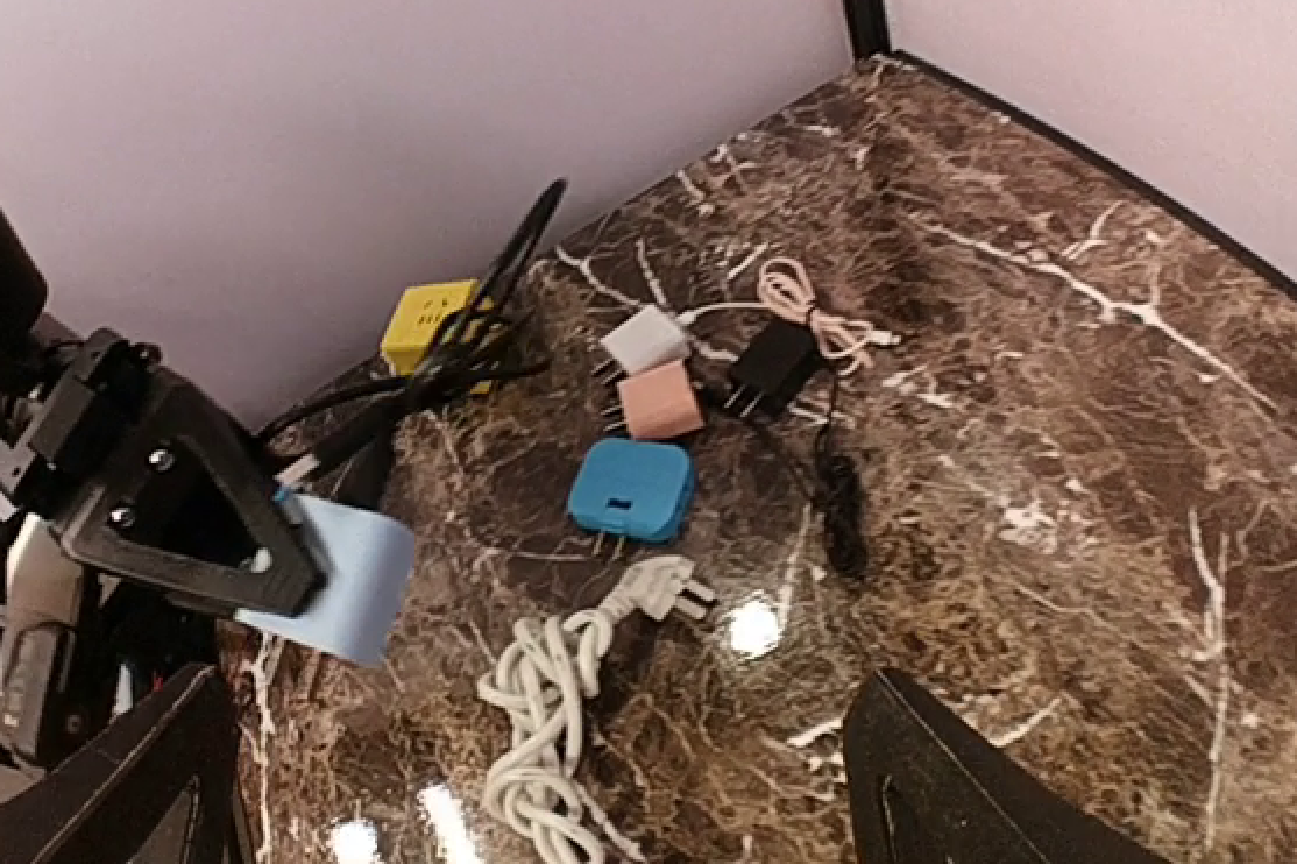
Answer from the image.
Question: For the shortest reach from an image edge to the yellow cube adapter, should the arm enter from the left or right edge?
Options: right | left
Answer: left

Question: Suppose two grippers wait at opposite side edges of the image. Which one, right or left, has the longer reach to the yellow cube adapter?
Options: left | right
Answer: right

